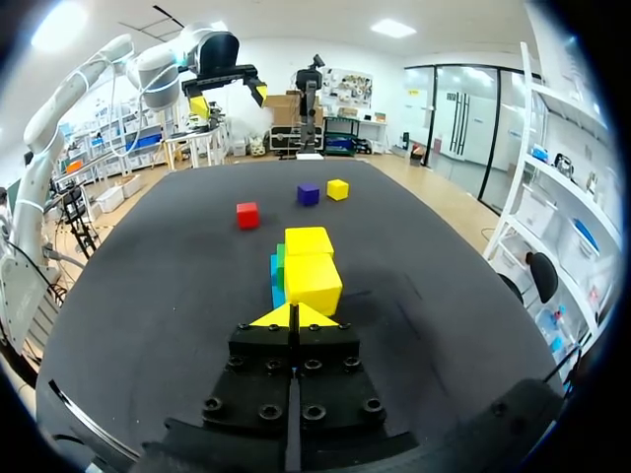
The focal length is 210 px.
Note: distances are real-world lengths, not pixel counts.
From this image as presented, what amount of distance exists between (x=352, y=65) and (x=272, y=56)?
5.393 feet

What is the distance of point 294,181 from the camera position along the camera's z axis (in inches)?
18.77

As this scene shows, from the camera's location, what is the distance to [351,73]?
10.997 ft

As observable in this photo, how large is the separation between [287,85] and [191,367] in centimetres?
439.1

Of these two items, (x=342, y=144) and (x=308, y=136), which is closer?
(x=308, y=136)

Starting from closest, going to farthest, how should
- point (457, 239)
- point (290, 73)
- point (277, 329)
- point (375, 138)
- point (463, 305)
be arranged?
point (277, 329), point (463, 305), point (457, 239), point (290, 73), point (375, 138)

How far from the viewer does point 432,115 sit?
10.356ft

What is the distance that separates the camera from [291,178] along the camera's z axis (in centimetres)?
49.5

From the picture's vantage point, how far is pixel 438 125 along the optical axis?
3.102 metres

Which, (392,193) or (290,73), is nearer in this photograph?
(392,193)

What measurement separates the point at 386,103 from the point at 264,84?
481.7 cm

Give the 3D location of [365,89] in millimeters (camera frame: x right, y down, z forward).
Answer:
(1351, -3031, 3576)

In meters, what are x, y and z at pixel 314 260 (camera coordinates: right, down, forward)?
(0.007, 0.018, 0.126)

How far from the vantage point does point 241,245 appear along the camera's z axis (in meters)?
0.277

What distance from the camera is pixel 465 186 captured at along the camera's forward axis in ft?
9.026

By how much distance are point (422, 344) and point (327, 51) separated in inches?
186.02

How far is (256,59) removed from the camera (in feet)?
9.668

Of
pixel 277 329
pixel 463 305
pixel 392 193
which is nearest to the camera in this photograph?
pixel 277 329

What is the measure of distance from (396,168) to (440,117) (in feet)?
5.149

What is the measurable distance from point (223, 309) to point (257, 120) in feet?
13.908

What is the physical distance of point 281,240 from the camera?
0.954ft

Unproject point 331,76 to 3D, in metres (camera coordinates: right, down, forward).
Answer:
(0.600, -3.134, 3.364)

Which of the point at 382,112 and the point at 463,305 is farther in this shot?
the point at 382,112
